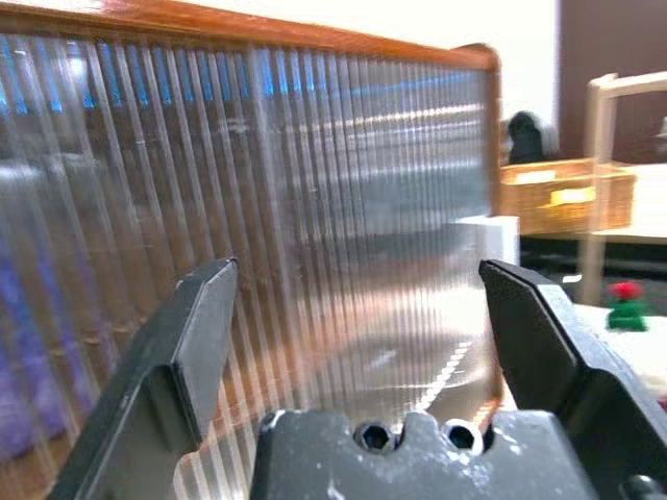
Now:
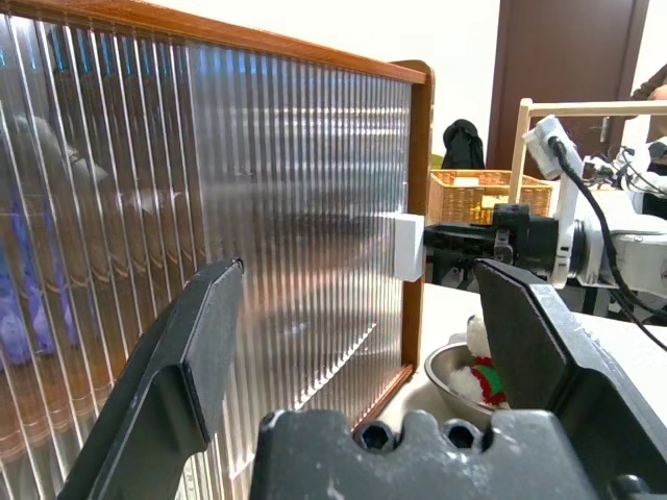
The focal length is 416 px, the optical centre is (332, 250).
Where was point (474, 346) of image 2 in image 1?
hidden
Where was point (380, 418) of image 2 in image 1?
hidden
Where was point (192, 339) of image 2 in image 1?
on the gripper
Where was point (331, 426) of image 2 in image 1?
on the gripper
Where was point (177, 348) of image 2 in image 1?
on the gripper
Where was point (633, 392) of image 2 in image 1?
on the gripper
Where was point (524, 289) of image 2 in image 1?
on the gripper
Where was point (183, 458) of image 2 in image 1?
on the gripper
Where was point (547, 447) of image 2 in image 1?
on the gripper
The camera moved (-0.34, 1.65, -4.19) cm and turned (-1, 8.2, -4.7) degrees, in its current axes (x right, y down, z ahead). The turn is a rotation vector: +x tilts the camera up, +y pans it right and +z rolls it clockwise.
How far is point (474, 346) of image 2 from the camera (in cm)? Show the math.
Same point in image 1: hidden, so can't triangulate
Depth by eye: about 38.1 cm
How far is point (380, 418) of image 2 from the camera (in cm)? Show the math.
Same point in image 1: hidden, so can't triangulate
Depth by eye: about 39.2 cm
